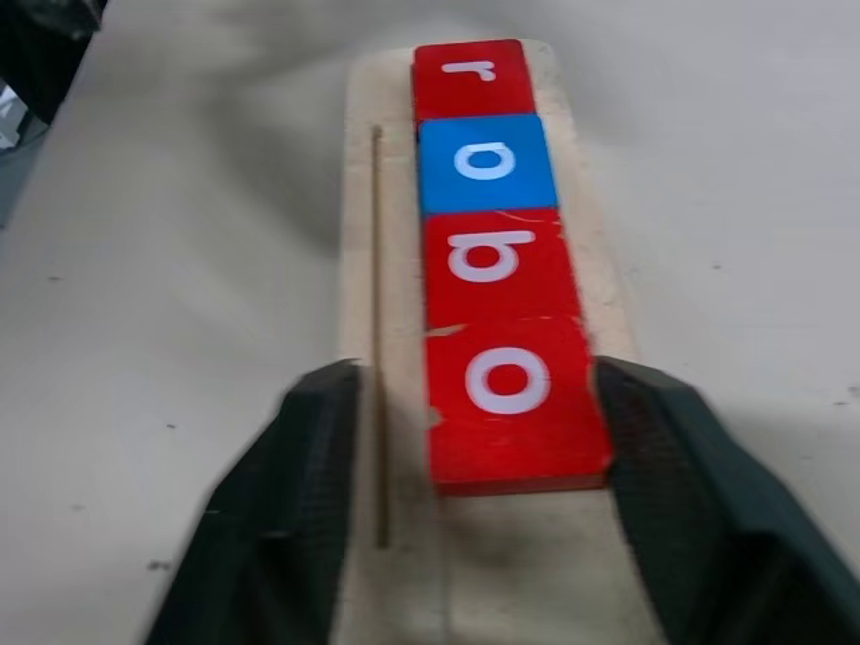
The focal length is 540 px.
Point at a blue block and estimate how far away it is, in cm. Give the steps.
Pixel: (508, 175)
Edge pixels: (419, 169), (549, 158)
Size in pixels = √((549 - 419)² + (169 - 158)²) = 130 px
Actual size ≈ 3.1 cm
Depth = focal length · actual size / size in pixels = 540 · 3.1 / 130 = 12.9 cm
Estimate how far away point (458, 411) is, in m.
0.10
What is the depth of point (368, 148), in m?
0.14
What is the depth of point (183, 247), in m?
0.14
